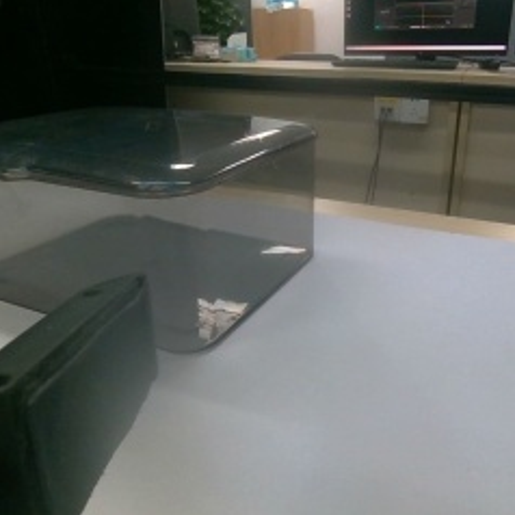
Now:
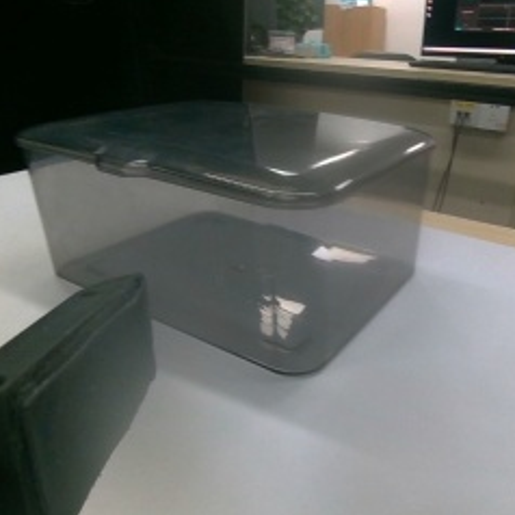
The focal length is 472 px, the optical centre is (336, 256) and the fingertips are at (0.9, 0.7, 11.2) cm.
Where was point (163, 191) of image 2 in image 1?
[48, 192]
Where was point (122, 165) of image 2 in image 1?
[4, 170]
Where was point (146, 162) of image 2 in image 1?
[27, 165]
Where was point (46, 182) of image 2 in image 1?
out of view
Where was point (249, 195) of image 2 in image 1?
[123, 188]
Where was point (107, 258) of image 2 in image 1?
[12, 266]
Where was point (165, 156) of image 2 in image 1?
[47, 159]
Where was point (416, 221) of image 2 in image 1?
[309, 208]
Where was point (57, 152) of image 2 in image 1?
out of view
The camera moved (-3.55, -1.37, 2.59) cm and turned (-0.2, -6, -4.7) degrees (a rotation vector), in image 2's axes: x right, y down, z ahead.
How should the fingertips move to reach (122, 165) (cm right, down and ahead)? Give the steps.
In image 1: (4, 170)
Lens distortion: small
With the camera's turn undone = (4, 170) rotated by (0.2, 6, 4.7) degrees = (80, 150)
Disparity in x = 80 - 122 = -42 px
Pixels from centre = 80 - 336 = -256 px
Depth = (focal length · move right - pixels from centre · move ahead) / disparity = (472 · (-3.55) - (-256) · 2.59) / (-42) = (-1675.6 - (-663.04)) / (-42) = -1012.56 / (-42) = 24.1 cm
Right of the camera = (x - centre x) · depth / focal length = (122 - 336) · 24.1 / 472 = -10.9 cm
Down from the camera = (y - centre y) · depth / focal length = (165 - 256) · 24.1 / 472 = -4.6 cm
Offset = (right, down, depth) - fingertips = (-10.9, -4.6, 24.1) - (0.9, 0.7, 11.2) = (-11.8, -5.3, 12.9) cm
If I closed now, would that point be between the fingertips? no
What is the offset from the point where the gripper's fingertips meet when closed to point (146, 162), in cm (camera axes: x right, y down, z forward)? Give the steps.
In image 1: (27, 165)
Lens distortion: small
With the camera's turn undone = (27, 165) rotated by (0.2, 6, 4.7) degrees = (101, 147)
Disparity in x = 101 - 146 = -45 px
Pixels from centre = 101 - 336 = -235 px
Depth = (focal length · move right - pixels from centre · move ahead) / disparity = (472 · (-3.55) - (-235) · 2.59) / (-45) = (-1675.6 - (-608.65)) / (-45) = -1066.95 / (-45) = 23.7 cm
Right of the camera = (x - centre x) · depth / focal length = (146 - 336) · 23.7 / 472 = -9.5 cm
Down from the camera = (y - centre y) · depth / focal length = (162 - 256) · 23.7 / 472 = -4.7 cm
Offset = (right, down, depth) - fingertips = (-9.5, -4.7, 23.7) - (0.9, 0.7, 11.2) = (-10.4, -5.4, 12.5) cm
If I closed now, would that point be between the fingertips? no
